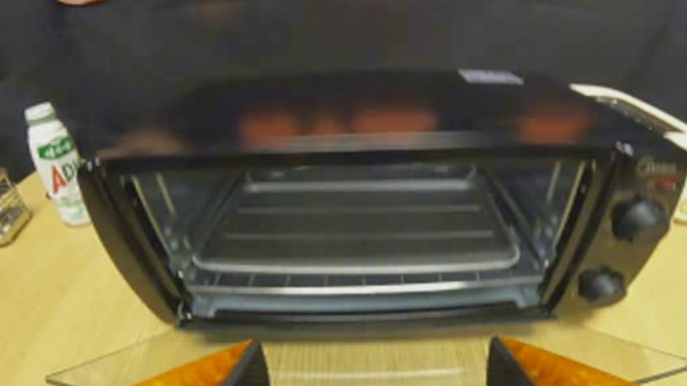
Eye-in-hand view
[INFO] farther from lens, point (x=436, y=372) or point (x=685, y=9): point (x=685, y=9)
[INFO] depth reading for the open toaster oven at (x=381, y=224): 388 mm
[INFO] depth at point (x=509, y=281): 300 mm
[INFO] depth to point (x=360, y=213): 407 mm
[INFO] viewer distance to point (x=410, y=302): 319 mm
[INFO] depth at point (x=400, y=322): 317 mm
